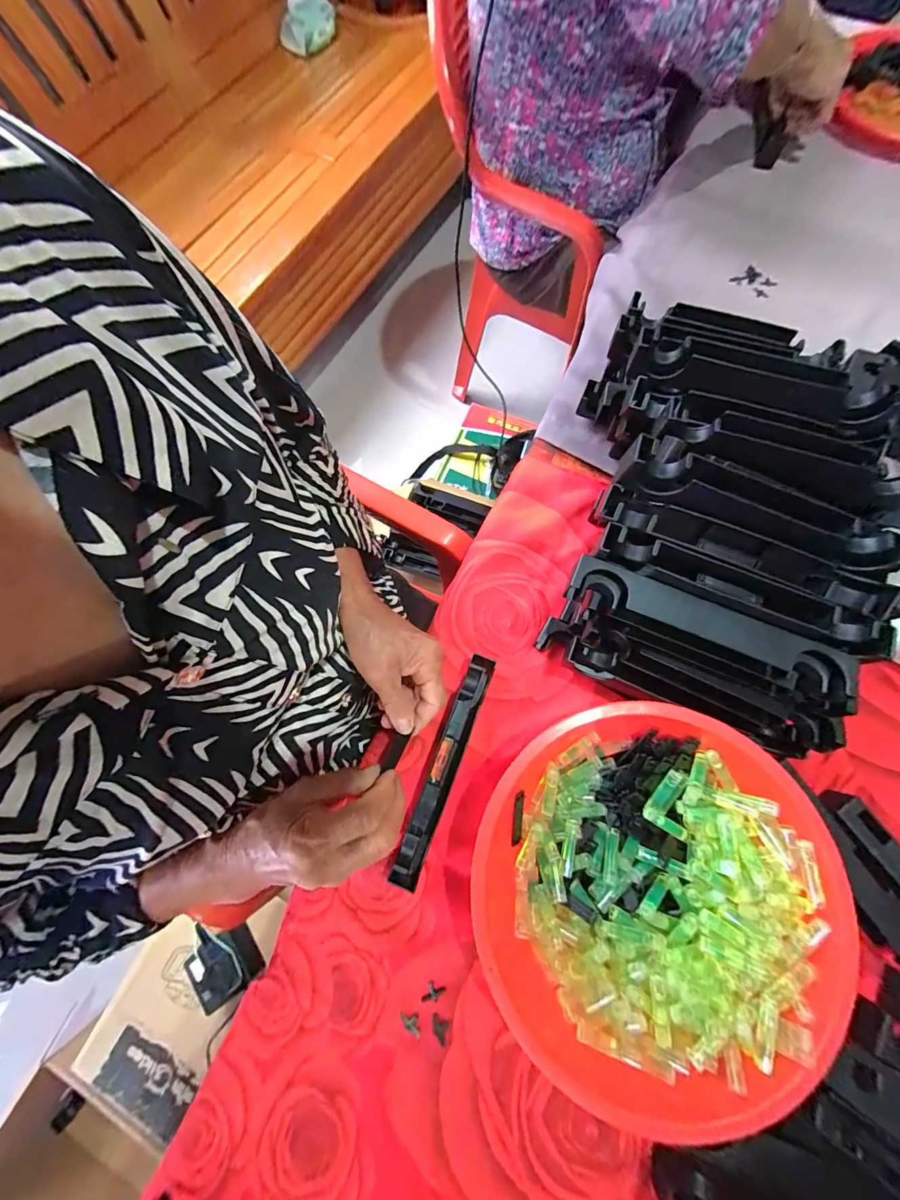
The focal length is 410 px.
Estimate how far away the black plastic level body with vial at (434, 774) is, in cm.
36.3
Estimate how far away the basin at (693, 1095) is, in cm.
31.4
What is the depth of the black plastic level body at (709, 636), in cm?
29.6
